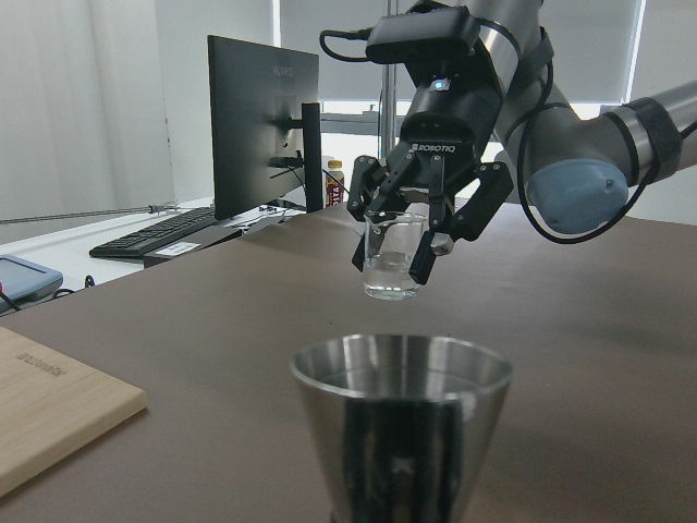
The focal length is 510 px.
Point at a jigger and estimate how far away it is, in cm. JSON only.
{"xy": [403, 409], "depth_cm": 14.3}
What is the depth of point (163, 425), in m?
0.419
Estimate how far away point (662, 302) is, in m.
0.663
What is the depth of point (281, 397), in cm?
45.7
